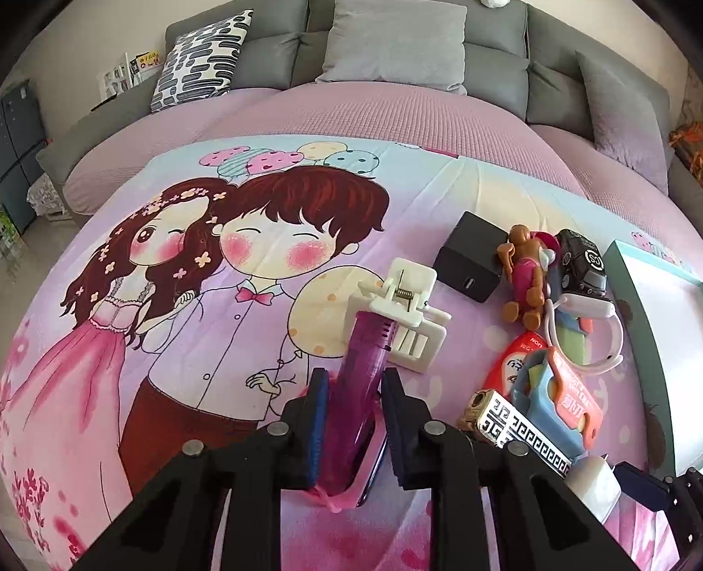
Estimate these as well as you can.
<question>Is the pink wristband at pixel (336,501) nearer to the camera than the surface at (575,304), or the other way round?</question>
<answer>pink wristband at pixel (336,501)</answer>
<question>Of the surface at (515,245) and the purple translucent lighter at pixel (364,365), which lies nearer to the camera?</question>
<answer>purple translucent lighter at pixel (364,365)</answer>
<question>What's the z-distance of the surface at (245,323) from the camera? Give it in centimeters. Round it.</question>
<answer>16</answer>
